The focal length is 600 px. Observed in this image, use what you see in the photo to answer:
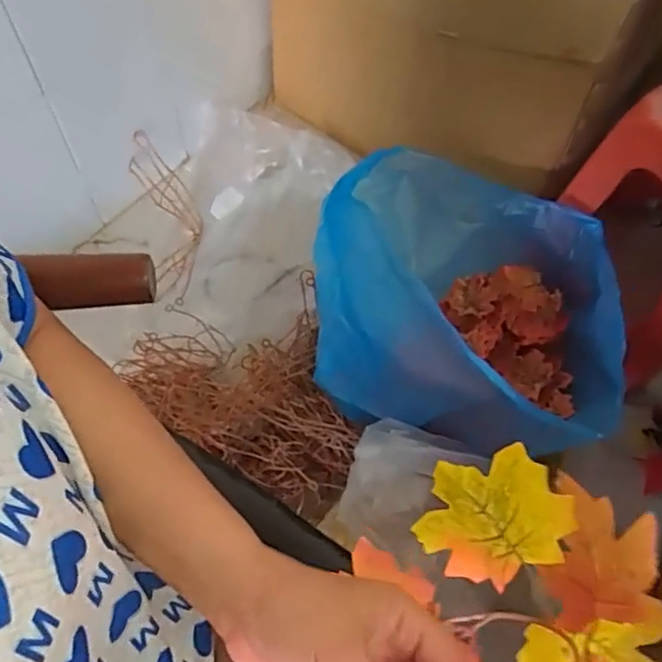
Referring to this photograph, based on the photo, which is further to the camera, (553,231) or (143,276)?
(553,231)

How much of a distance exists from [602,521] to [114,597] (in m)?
0.267

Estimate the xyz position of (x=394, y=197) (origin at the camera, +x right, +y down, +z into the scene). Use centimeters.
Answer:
(10.8, -22.8, 102.3)

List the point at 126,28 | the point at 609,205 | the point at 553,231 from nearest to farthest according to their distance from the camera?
the point at 553,231 < the point at 126,28 < the point at 609,205

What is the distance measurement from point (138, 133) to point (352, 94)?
44.5cm

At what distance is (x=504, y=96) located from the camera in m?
1.001

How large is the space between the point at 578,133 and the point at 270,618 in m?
1.003

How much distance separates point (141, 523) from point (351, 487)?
0.478 meters

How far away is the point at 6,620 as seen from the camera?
22.6 cm

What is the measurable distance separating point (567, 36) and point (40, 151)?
0.973 m

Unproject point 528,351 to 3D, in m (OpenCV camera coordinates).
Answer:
(0.360, 0.037, 1.090)

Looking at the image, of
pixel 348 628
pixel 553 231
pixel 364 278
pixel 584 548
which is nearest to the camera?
pixel 348 628

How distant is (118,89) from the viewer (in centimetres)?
121.4

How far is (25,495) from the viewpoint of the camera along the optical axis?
240 mm

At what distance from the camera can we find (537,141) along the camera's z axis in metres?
1.074

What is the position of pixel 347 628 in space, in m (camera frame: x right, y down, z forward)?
(0.008, 0.138, 0.278)

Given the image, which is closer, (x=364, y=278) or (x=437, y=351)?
(x=437, y=351)

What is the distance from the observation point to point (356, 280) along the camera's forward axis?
885 mm

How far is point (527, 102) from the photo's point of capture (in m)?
1.001

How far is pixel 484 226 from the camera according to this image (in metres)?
1.018

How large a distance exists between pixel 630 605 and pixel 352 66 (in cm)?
106.9

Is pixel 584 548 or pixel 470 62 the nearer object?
pixel 584 548

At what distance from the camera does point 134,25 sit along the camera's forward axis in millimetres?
1109
